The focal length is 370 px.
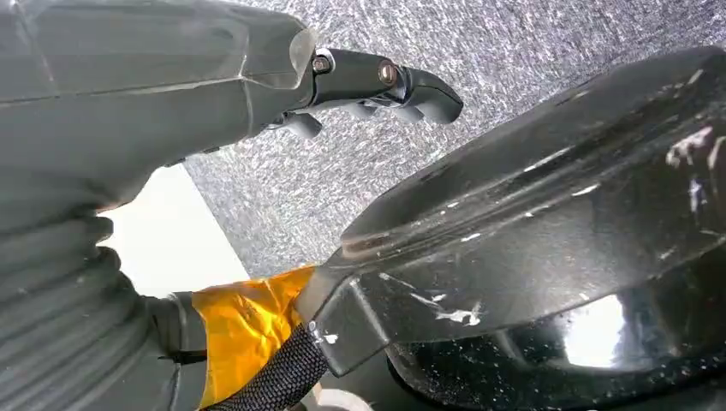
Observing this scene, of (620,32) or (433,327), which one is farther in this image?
(620,32)

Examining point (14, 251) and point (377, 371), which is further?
point (377, 371)

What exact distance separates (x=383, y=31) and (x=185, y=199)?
114.1 cm

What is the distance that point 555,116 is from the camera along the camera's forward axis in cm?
7.1

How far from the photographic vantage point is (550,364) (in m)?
0.063

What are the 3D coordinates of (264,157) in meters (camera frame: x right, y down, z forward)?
(-0.329, -0.169, 1.135)

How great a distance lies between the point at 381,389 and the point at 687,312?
0.073 metres

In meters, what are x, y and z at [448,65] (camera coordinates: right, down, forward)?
(0.136, -0.262, 0.656)

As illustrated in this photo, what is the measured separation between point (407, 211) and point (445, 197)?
1.0 cm

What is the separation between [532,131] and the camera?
0.230 ft

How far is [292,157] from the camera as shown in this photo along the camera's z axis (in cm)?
106.5

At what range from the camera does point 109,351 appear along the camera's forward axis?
7.5 cm

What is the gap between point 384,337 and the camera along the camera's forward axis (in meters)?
0.078

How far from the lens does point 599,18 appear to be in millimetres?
503

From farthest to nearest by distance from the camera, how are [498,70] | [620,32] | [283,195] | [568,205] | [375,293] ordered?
[283,195] > [498,70] > [620,32] > [375,293] > [568,205]

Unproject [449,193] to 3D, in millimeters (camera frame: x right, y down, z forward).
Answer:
(15, -3, 70)

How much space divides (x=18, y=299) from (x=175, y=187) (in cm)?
158.3

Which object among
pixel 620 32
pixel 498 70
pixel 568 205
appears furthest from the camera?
pixel 498 70

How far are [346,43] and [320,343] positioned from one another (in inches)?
30.79

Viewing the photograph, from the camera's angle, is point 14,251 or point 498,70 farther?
point 498,70

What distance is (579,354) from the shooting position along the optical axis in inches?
2.38

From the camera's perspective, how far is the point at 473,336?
0.065m

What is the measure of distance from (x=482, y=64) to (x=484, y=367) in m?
0.641
